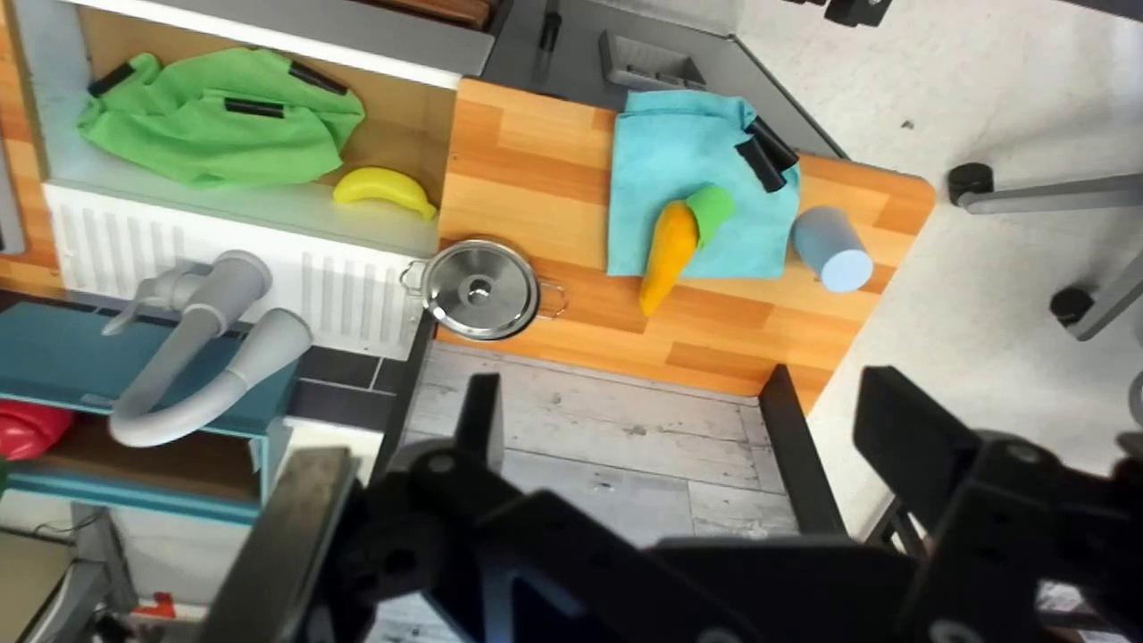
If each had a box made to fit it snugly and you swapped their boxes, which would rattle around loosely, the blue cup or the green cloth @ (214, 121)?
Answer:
The blue cup.
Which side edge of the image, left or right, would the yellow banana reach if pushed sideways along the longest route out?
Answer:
Right.
